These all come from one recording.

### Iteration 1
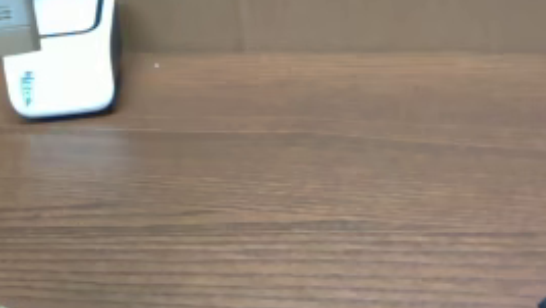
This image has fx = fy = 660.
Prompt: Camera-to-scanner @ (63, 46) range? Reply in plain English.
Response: 52cm from the camera.

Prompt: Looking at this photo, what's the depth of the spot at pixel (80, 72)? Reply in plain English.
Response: That's 53cm.

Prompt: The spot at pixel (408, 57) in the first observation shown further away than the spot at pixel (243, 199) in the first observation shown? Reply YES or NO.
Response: YES

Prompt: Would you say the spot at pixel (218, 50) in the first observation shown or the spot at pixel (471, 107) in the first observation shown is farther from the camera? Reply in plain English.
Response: The spot at pixel (218, 50) in the first observation shown lies farther out.


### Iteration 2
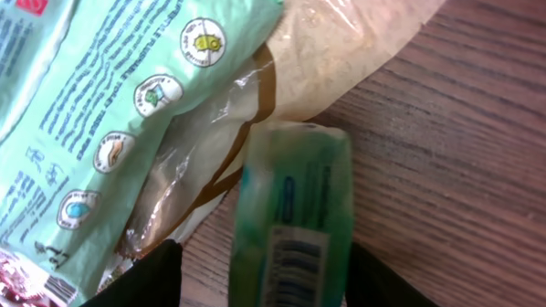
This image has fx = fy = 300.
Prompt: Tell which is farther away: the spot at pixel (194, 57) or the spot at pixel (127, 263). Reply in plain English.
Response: The spot at pixel (127, 263) is deeper.

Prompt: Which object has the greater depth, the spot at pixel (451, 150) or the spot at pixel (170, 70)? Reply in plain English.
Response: It's the spot at pixel (451, 150).


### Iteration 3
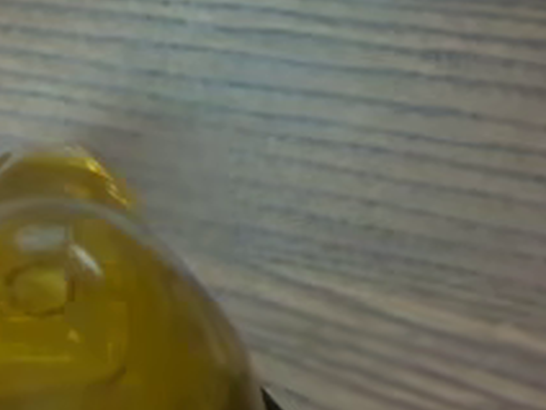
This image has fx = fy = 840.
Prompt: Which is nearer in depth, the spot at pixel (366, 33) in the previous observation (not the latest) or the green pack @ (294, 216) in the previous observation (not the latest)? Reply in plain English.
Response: The green pack @ (294, 216) in the previous observation (not the latest) is closer to the camera.

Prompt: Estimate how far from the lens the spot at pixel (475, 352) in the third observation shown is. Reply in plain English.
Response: Approximately 31cm.


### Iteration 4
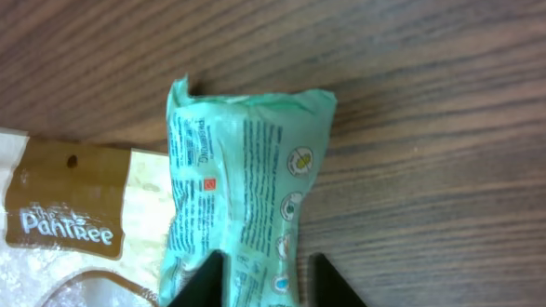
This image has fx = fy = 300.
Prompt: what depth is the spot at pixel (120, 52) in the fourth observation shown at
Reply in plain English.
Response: Maybe 16cm.

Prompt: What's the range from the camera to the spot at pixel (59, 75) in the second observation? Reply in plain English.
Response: It's roughly 8cm from the lens.


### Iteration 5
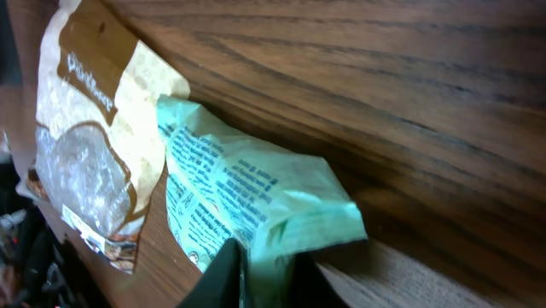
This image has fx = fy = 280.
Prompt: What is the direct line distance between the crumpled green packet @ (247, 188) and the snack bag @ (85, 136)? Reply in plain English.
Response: It comes to 17cm.

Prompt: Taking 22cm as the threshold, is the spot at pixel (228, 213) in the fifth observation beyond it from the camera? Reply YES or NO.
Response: NO


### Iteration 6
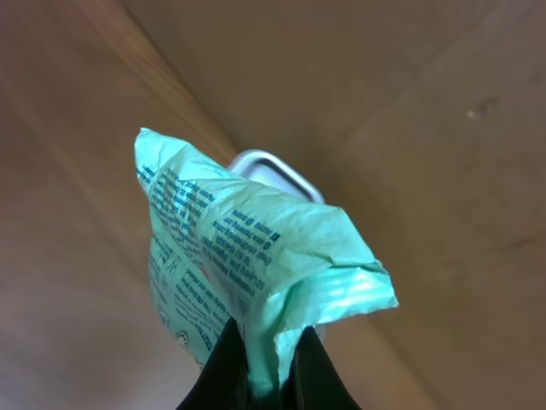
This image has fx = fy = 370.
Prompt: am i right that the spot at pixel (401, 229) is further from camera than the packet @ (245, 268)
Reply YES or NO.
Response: YES

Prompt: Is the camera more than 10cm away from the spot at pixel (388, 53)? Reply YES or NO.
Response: YES

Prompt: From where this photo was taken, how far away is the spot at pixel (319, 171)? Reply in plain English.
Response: The spot at pixel (319, 171) sits about 37cm away.

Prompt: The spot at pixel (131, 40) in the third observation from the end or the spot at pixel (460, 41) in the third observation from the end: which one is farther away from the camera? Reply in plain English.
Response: The spot at pixel (131, 40) in the third observation from the end is the more distant one.

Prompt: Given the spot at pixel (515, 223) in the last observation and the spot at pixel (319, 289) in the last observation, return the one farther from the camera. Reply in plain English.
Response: the spot at pixel (515, 223) in the last observation

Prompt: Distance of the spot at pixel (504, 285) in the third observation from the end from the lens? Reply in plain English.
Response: It's roughly 14cm from the lens.

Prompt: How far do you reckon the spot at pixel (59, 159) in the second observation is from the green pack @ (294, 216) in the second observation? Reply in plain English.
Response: Close to 7cm.

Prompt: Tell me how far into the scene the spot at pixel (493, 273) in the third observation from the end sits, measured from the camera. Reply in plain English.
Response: That's 14cm.

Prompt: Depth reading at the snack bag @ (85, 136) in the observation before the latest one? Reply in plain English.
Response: Estimated at 20cm.

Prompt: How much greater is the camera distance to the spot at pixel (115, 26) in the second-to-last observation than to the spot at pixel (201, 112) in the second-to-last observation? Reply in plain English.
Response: It's 4cm deeper.

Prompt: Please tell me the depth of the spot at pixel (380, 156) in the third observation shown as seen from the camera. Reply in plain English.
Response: 30cm from the camera.

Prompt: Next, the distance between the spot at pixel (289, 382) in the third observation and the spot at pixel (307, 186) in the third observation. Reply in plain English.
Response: Best guess: 7cm.

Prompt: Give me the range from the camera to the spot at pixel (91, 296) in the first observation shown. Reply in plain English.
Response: Somewhere near 37cm.

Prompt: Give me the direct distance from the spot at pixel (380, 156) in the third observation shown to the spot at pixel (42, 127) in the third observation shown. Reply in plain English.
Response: About 12cm apart.

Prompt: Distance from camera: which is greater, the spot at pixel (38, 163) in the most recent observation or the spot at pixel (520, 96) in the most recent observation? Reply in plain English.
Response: The spot at pixel (38, 163) in the most recent observation, it's more distant.

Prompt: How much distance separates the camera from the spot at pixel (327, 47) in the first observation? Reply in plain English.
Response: It's roughly 63cm from the lens.

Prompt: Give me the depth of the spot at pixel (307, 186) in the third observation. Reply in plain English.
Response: 30cm, roughly.

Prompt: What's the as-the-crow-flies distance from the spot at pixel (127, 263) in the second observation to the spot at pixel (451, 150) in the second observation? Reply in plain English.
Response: I get 13cm.

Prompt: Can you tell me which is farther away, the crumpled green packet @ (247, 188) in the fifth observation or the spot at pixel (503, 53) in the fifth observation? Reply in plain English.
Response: Looks like the crumpled green packet @ (247, 188) in the fifth observation.

